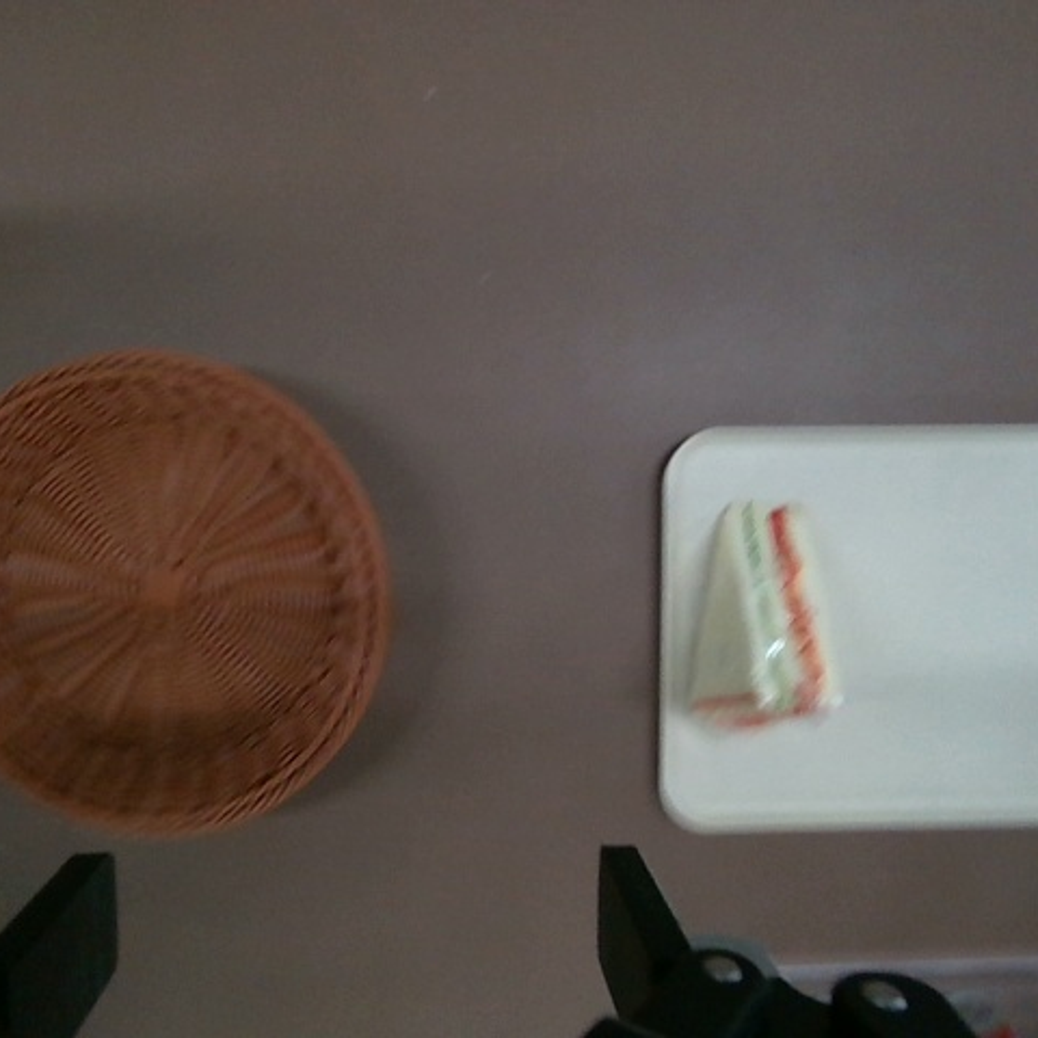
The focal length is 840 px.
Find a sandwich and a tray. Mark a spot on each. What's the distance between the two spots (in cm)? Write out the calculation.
Sandwich: pixel (766, 621), depth ~ 50.0 cm
Tray: pixel (993, 647), depth ~ 55.5 cm
Gap in the image plane ~ 17.3 cm
Depth gap = 55.5 - 50.0 = 5.5 cm
Total distance = sqrt(gap in the image plane**2 + depth gap**2) = sqrt(17.3**2 + 5.5**2) = 18.2 cm
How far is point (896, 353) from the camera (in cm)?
54.2
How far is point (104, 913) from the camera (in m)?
0.141
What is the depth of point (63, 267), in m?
0.534
